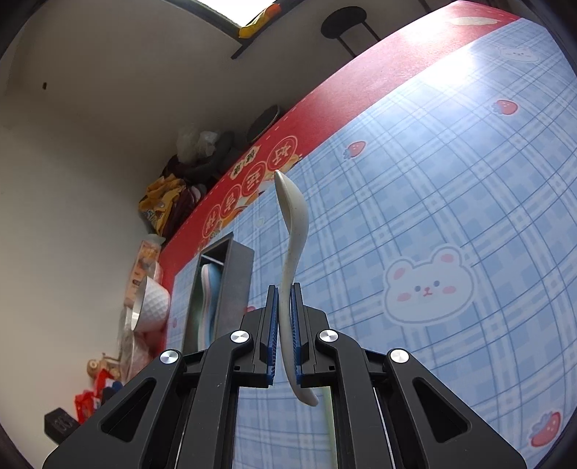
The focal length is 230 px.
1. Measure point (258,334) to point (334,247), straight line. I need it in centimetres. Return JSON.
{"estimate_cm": 13.2}
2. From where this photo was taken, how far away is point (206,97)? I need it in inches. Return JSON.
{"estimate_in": 37.6}
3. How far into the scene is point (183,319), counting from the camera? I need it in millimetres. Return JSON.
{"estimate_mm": 375}
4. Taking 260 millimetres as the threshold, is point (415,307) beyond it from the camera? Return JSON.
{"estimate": false}
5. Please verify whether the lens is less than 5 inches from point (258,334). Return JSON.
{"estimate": true}
